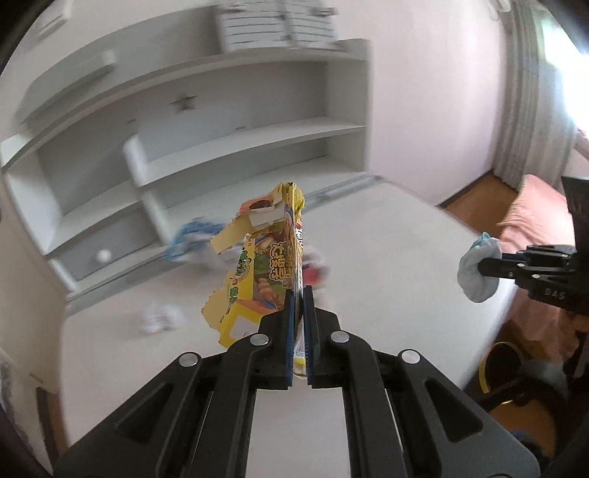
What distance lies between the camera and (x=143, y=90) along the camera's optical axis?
295 millimetres

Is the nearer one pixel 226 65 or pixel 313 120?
pixel 226 65

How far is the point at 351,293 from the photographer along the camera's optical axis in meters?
0.280

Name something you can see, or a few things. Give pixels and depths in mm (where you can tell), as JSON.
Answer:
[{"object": "white table", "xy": [387, 235], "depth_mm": 357}, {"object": "pink bed", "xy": [533, 220]}, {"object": "small white scrap", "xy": [161, 316], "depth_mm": 259}, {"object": "torn yellow snack box", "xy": [265, 257]}, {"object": "yellow-rimmed bin", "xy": [504, 367]}]

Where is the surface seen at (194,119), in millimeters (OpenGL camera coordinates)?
(-212, 252, -393)

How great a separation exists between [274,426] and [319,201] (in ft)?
1.271

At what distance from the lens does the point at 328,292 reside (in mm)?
283

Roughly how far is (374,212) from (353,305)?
208 millimetres

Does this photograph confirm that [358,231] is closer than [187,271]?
No

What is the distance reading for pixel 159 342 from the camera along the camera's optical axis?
0.228 metres

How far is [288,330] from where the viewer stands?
8.2cm

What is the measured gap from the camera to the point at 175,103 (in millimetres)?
350

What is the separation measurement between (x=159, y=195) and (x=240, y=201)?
0.194 meters

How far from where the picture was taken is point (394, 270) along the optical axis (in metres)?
0.302

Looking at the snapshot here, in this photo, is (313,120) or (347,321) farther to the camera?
(313,120)

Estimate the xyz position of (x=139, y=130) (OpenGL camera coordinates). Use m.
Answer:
(-0.315, 0.220, -0.336)

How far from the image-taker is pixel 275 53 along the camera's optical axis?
28.4 cm

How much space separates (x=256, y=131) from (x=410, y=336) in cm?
47.6
